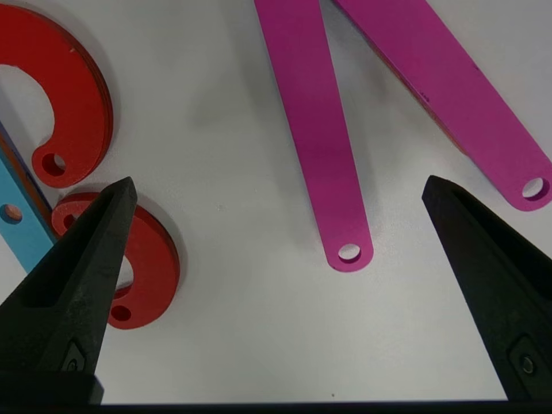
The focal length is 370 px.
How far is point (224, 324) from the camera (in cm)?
18.9
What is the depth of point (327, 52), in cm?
12.4
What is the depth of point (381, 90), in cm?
14.0
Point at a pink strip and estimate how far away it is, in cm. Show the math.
Location: (291, 20)
Edge pixels: (293, 138), (345, 124)
Span in pixels = sqrt((345 - 293)^2 + (138 - 124)^2) = 54 px
True span: about 1.9 cm
Depth = focal length * true span / span in pixels = 370 * 1.9 / 54 = 13.0 cm
